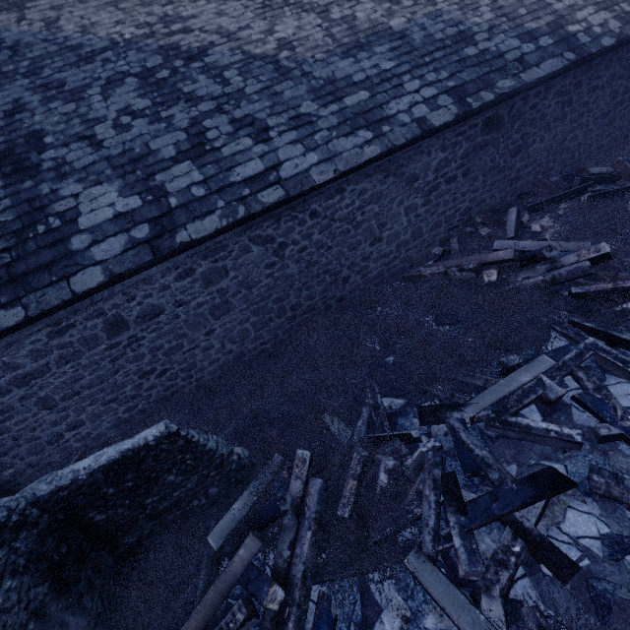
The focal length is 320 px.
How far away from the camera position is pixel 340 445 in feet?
13.7

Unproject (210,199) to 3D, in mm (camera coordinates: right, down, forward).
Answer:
(-1726, -1905, 5188)

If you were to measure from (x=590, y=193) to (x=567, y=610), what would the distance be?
26.4ft

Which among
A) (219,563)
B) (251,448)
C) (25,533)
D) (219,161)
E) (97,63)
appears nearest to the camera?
(25,533)

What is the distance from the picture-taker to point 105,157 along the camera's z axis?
210 inches

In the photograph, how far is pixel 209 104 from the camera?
5.81 metres

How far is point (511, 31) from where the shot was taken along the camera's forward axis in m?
6.96

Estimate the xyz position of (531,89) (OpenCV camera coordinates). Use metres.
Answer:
(4.51, -4.72, 6.58)

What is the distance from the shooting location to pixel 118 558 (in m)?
3.74

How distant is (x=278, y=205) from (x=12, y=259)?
4.05 meters

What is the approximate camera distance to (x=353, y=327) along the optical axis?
20.1 ft

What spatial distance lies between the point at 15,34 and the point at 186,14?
325 centimetres

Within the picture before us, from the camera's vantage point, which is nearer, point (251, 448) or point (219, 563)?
point (219, 563)

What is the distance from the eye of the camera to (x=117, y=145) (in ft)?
17.8

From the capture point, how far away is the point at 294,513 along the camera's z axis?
3557mm

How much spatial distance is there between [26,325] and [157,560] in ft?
11.9

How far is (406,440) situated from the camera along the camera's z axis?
4.02 meters

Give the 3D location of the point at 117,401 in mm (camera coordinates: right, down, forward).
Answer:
(-3517, 1535, 5613)

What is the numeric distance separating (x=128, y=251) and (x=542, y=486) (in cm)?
599

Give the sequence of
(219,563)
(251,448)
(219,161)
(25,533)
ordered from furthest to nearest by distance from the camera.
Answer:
(219,161) → (251,448) → (219,563) → (25,533)

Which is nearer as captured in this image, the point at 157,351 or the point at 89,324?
the point at 89,324

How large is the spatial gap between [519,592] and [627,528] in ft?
3.77

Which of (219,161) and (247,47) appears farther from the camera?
(247,47)
